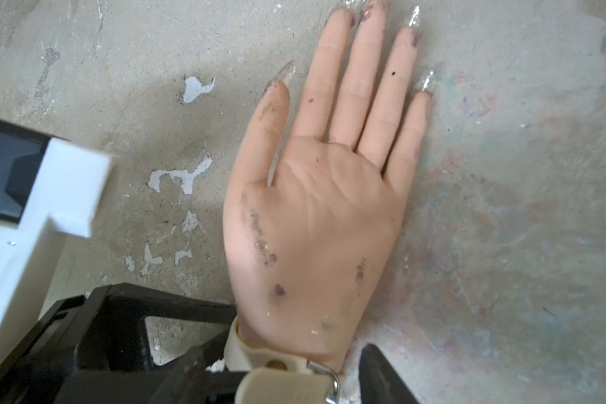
Prompt: Need to align with the metal buckle at 322,369: what's my horizontal and vertical correction?
Response: Move the gripper 1.8 centimeters to the right and 3.5 centimeters down.

Prompt: Distance from the jaw tips to the metal buckle at 322,369 along the approach axis?
Response: Around 2.3 centimeters to go.

